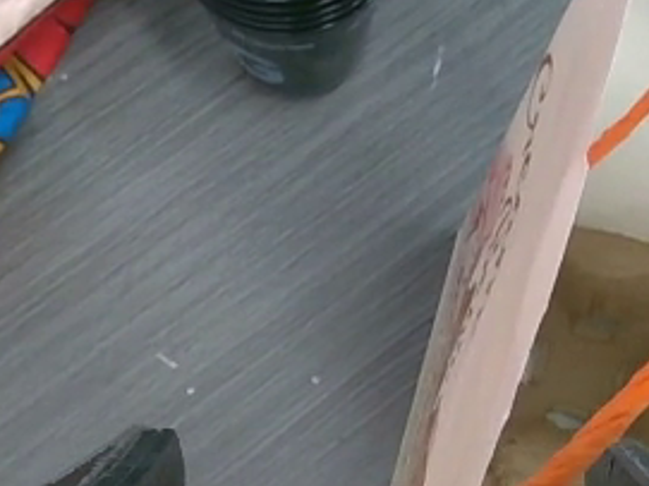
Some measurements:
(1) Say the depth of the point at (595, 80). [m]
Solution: about 0.163 meters
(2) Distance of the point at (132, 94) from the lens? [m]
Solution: about 0.461 meters
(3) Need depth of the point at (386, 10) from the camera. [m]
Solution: about 0.467 meters
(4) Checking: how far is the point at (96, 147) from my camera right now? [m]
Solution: about 0.455 meters
